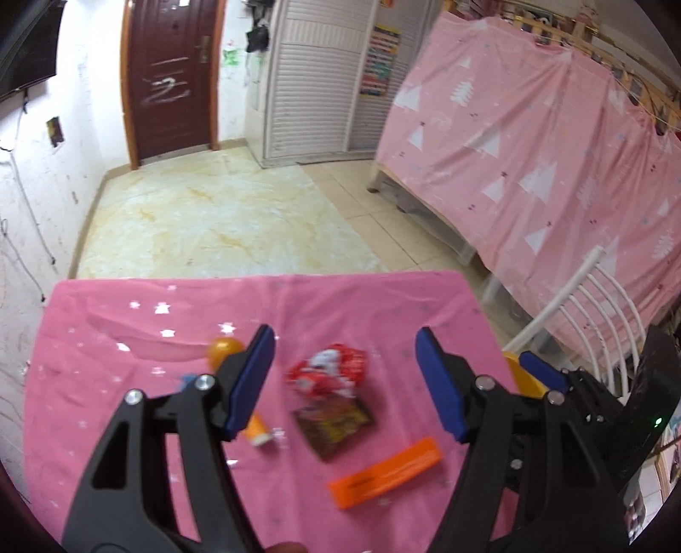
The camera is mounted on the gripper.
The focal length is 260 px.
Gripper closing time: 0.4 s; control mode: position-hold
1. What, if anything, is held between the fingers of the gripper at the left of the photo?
Nothing appears to be held.
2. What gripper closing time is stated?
0.4 s
3. the dark brown snack packet at x=333, y=425 or the pink sheet at x=532, y=162 nearer to camera
Answer in JSON.
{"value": "dark brown snack packet"}
4. Compute the depth of the flat orange box at x=385, y=472 in camera coordinates. I need it in centimetres. Answer in JSON.
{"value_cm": 14.7}
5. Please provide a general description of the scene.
The photo shows a room in which a table with a pink covering holds several small, colourful items, with dark gripper fingers reaching in from the bottom edge. Beyond the table are a pale floor, a closed door and white louvred panels. A hanging patterned fabric and a white slatted chair back are visible on the right.
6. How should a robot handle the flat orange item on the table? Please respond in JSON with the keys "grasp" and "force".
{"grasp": "close the fingers across its narrow sides", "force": "gentle, to avoid crushing it"}
7. Distance, the dark brown snack packet at x=333, y=425 to point x=459, y=77 in centimetres? Answer in JSON.
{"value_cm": 170.6}
8. How far is point x=166, y=216 from me, looking through this camera in centimetres? Answer in JSON.
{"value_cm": 140.1}
